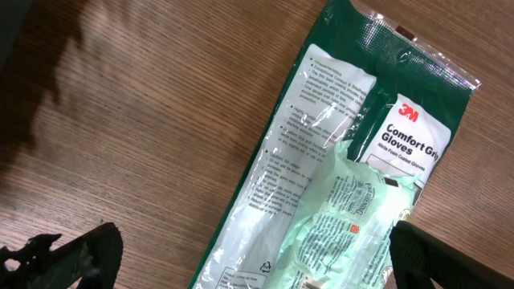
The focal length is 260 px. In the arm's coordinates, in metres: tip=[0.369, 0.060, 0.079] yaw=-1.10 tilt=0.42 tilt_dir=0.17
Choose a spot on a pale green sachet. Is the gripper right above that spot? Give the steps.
Pale green sachet: pixel (356, 201)
Where the gripper would land: (240, 185)
Offset right in the picture ≈ 0.064 m
Offset up in the picture ≈ -0.001 m
Picture right, in the arm's axes = (cos(yaw), sin(yaw)) = (cos(-1.10), sin(-1.10)) = (0.454, -0.891)
Picture up, in the arm's axes = (-sin(yaw), cos(yaw)) = (0.891, 0.454)
Move = offset right * picture right + offset up * picture up = 0.064 * (0.454, -0.891) + (-0.001) * (0.891, 0.454) = (0.028, -0.057) m
New position = tip + move = (0.369, 0.060) + (0.028, -0.057) = (0.397, 0.003) m
Length of the move = sqrt(0.028^2 + (-0.057)^2) = 0.064 m
Lined up (within 0.02 m)? 0.064 >= 0.02, so no
